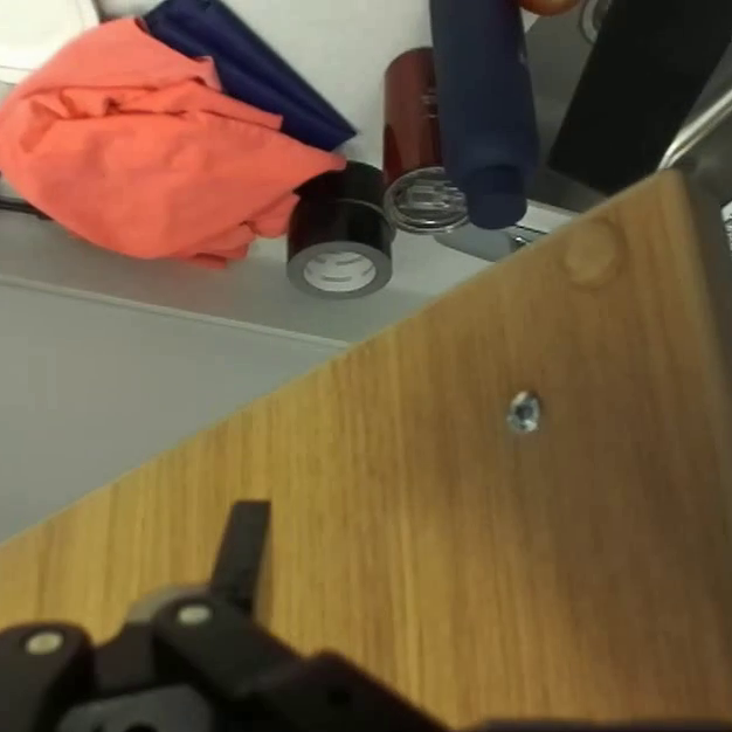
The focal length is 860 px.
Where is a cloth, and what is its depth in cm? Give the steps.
Position in the image: (158, 165)
Endpoints: (38, 71), (261, 235)
Apparent span = √((261 − 38)² + (235 − 71)²) = 277 px
Real span ≈ 28.3 cm
Depth = focal length × real span / apparent span = 860 × 28.3 / 277 = 87.9 cm
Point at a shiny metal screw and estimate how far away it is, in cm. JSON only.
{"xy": [522, 416], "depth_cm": 16.2}
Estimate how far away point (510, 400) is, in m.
0.166
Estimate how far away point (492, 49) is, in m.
0.660
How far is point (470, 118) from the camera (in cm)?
64.8
